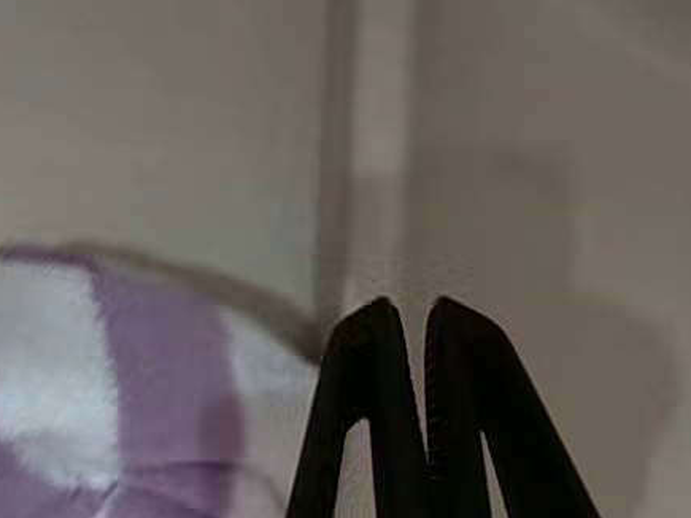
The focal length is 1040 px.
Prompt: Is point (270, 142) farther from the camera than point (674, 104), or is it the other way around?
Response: Point (674, 104).

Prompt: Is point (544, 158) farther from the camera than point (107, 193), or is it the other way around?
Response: Point (544, 158).

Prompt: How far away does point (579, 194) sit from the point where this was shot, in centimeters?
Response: Roughly 37.3 centimetres.

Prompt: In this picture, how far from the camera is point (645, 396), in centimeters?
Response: Roughly 36.0 centimetres.

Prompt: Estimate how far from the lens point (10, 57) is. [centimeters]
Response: Roughly 33.0 centimetres.

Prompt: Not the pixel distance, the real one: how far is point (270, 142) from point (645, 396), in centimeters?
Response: Roughly 15.7 centimetres.

